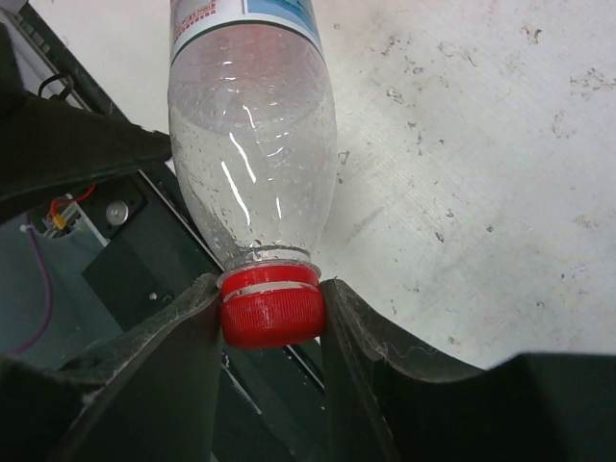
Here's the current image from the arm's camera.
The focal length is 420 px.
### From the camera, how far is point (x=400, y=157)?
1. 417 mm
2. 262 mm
1

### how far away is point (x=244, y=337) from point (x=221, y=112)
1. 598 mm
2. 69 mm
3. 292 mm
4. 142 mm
2

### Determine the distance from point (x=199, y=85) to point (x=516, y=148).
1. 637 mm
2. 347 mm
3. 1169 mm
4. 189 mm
2

